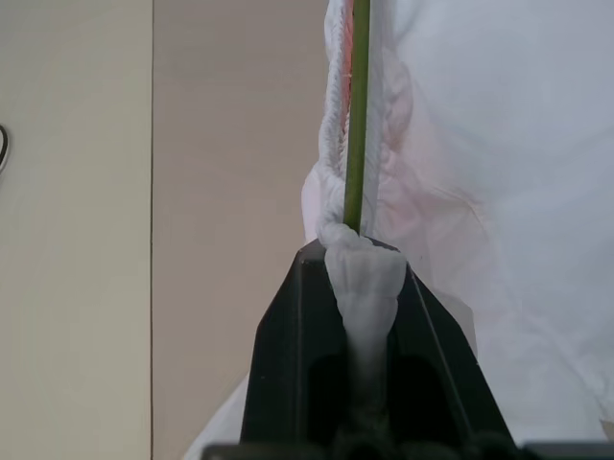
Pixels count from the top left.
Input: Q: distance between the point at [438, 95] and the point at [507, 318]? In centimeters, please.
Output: approx. 14.2 cm
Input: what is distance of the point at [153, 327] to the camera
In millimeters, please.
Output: approx. 271 mm
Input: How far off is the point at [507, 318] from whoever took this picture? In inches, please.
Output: approx. 7.8 in
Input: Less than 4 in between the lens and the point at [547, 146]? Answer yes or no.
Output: no
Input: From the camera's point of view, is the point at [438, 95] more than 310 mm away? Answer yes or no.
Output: no
